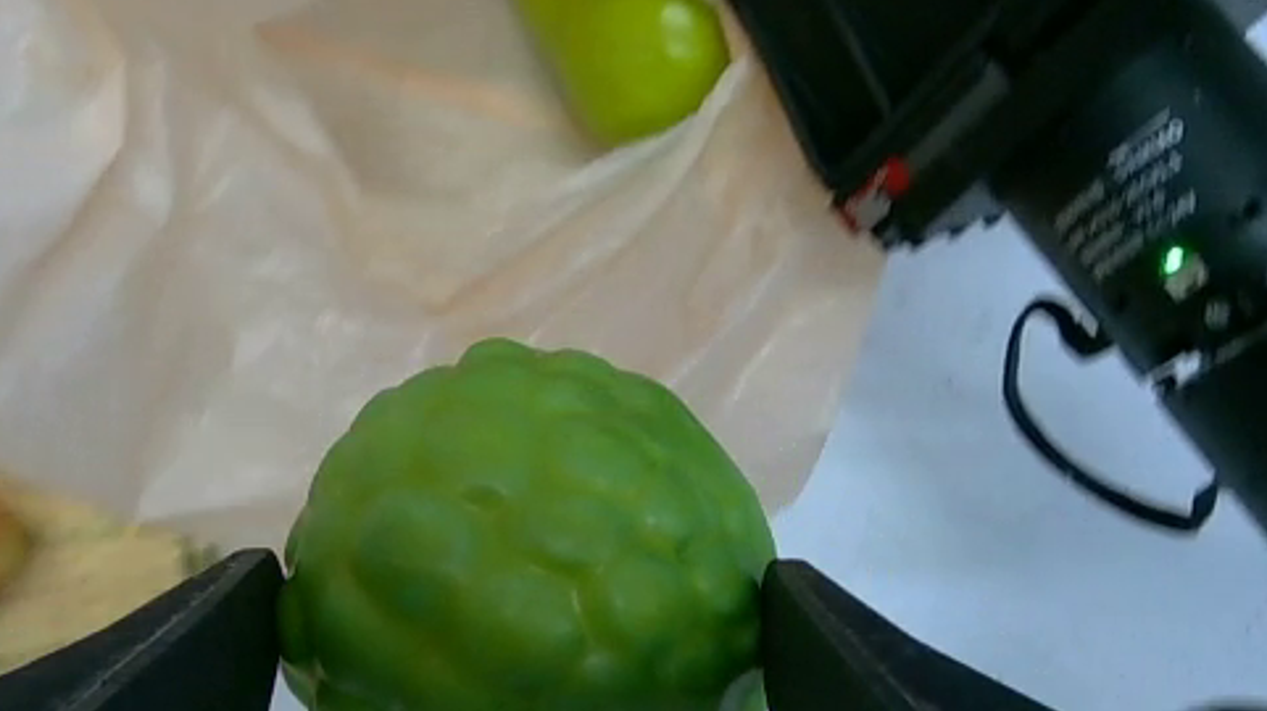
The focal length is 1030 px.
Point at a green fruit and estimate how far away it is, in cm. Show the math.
Position in the image: (528, 549)
Opposite edges: (288, 586), (756, 617)
Size in pixels = √((756 − 288)² + (617 − 586)²) = 469 px
True size ≈ 6.2 cm
Depth = focal length × true size ÷ size in pixels = 1030 × 6.2 ÷ 469 = 13.6 cm
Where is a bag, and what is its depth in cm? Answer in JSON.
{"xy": [154, 132], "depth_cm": 23.7}
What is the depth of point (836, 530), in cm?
37.3
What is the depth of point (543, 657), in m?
0.121
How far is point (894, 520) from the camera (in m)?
0.381
